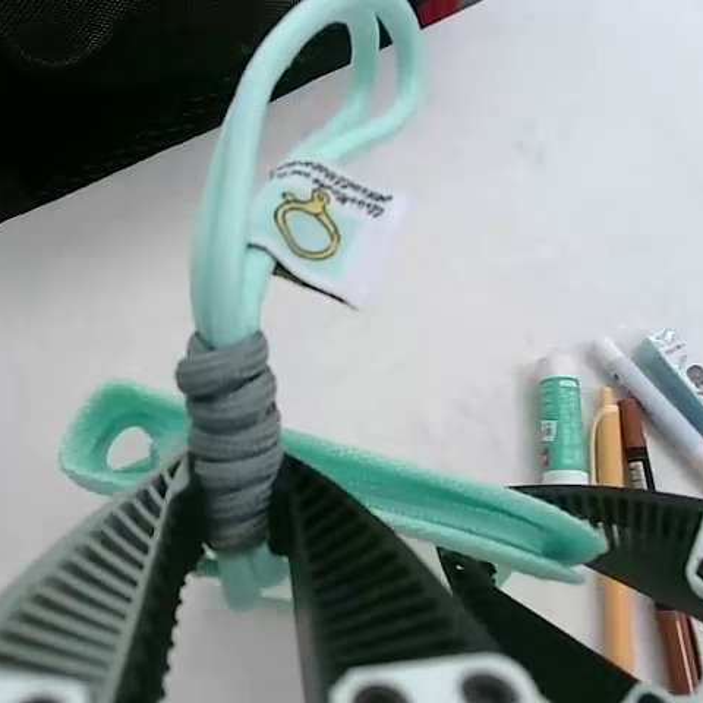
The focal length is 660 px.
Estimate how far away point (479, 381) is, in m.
0.38
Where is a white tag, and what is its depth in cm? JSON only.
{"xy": [327, 226], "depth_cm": 12.0}
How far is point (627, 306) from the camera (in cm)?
37.3
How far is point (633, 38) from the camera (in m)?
0.44
